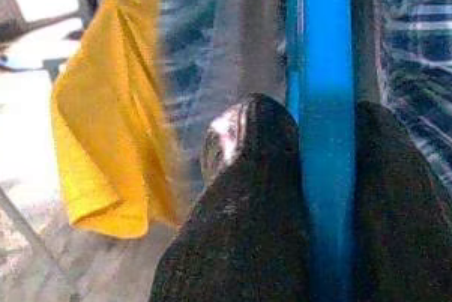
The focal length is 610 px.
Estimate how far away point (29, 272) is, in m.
1.283
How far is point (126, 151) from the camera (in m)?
0.645
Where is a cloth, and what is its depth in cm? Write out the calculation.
Location: (113, 135)
Edge pixels: (100, 8), (122, 237)
Size in pixels = sqrt((122 - 100)**2 + (237 - 8)**2) = 230 px
Real size ~ 24.6 cm
Depth = focal length * real size / size in pixels = 610 * 24.6 / 230 = 65.2 cm
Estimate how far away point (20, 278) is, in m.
1.277
